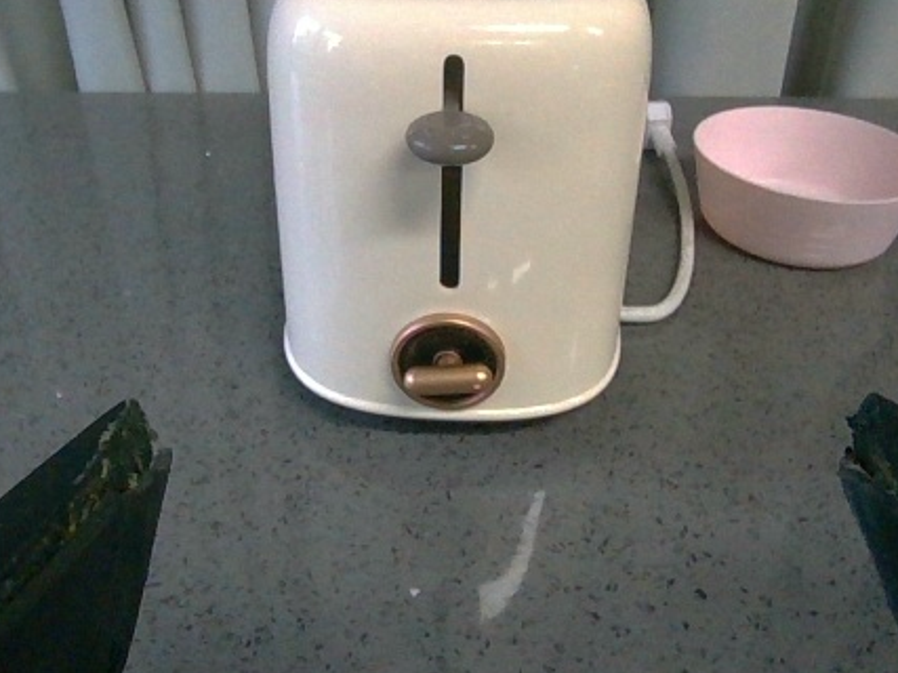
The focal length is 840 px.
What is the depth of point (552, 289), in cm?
27.6
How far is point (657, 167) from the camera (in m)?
0.51
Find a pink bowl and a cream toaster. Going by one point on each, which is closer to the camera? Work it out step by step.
Pink bowl: at (835, 162), depth ~ 46.8 cm
Cream toaster: at (457, 106), depth ~ 24.4 cm
Comparison: 24.4 < 46.8
Answer: cream toaster
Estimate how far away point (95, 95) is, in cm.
62.0
